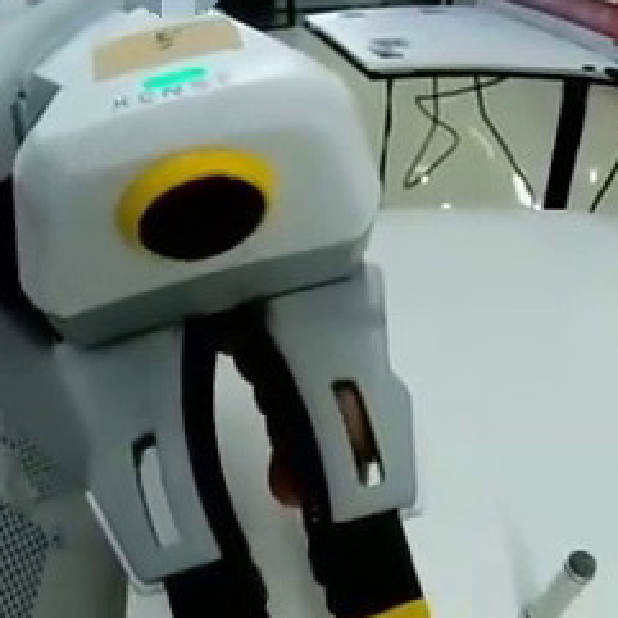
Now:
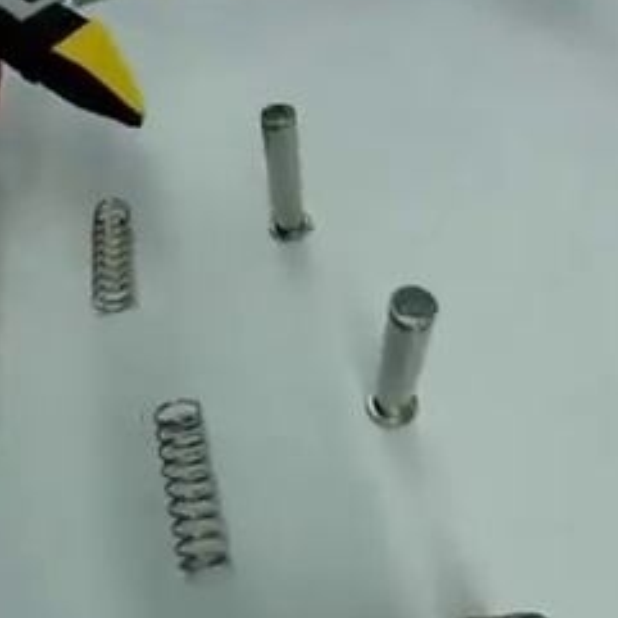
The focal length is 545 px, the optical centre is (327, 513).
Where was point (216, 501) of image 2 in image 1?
out of view
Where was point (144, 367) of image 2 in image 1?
out of view
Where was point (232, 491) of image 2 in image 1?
out of view
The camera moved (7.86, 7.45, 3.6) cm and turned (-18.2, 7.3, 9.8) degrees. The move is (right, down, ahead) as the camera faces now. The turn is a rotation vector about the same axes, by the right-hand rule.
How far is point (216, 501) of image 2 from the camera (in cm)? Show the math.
Match in image 1: out of view, so can't triangulate
Depth by eye ≈ 16.8 cm
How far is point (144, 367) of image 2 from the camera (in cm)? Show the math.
Match in image 1: out of view, so can't triangulate
Depth by eye ≈ 18.2 cm
